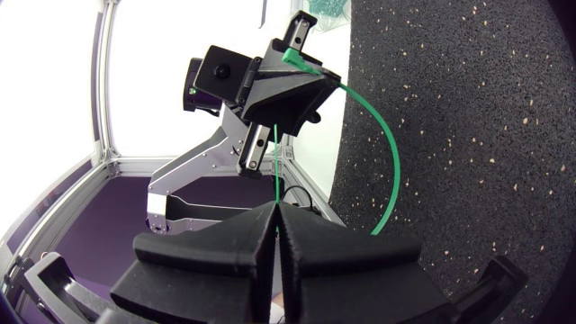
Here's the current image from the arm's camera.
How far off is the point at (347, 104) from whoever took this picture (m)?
0.398 m

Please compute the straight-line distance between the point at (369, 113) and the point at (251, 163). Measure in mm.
251 mm

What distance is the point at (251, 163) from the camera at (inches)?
7.1 in

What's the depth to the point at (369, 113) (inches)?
13.1 in

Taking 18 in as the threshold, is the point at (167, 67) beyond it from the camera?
yes

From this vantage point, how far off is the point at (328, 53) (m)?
0.481 m

